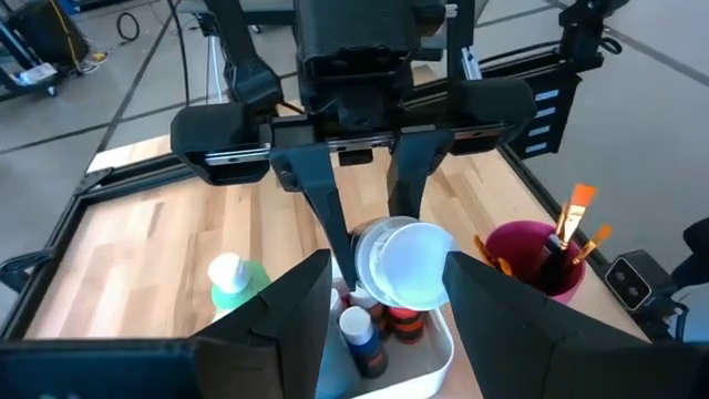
1. If the image were rotated 180 degrees in its own plane, which side of the white cap seen at (229,276) would the dark red cup be on, right or left?
[A] right
[B] left
[B] left
2. If the arm adds an item to the right end of the row formed by the dark red cup and the white cap seen at (229,276), which one does it go next to, the white cap seen at (229,276) or the dark red cup?
[A] the white cap
[B] the dark red cup
[B] the dark red cup
